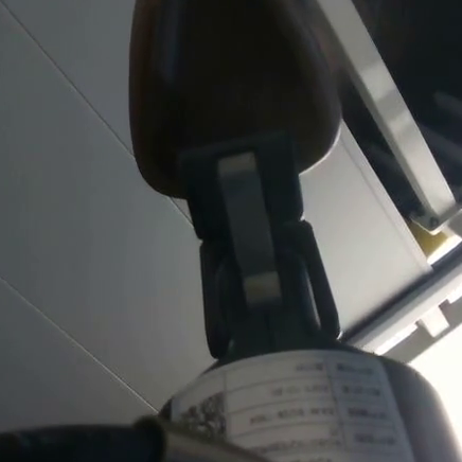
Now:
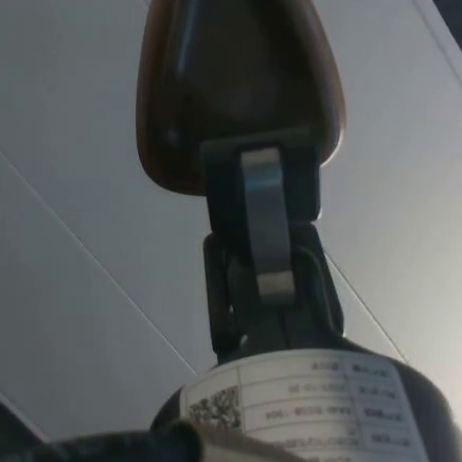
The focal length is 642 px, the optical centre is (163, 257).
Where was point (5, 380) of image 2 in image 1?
out of view
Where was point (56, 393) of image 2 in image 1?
out of view
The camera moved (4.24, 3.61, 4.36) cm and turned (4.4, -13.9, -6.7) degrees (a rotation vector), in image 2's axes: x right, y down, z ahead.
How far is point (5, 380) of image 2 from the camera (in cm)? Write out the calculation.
Match in image 1: out of view, so can't triangulate
Depth by eye ≈ 124.9 cm
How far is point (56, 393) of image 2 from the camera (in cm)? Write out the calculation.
Match in image 1: out of view, so can't triangulate
Depth by eye ≈ 129.6 cm
